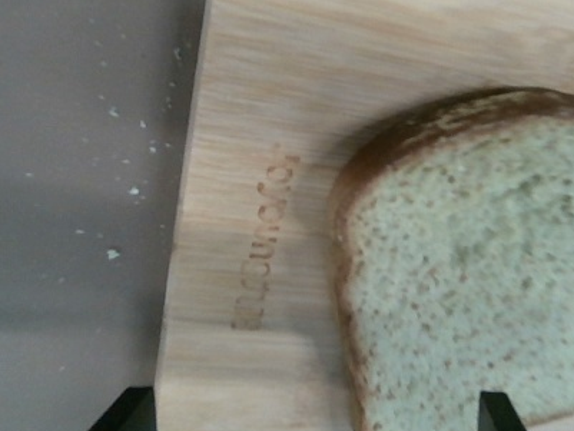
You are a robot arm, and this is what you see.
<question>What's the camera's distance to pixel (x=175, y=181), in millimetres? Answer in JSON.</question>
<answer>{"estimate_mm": 176}</answer>
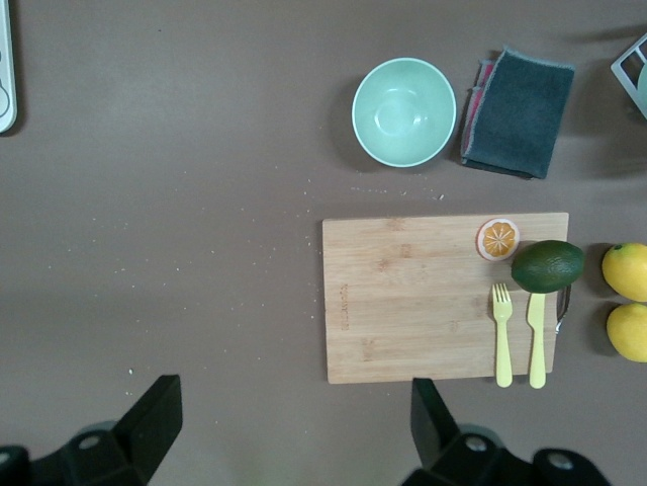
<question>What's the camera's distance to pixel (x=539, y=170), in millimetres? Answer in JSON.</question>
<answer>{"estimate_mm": 488}</answer>
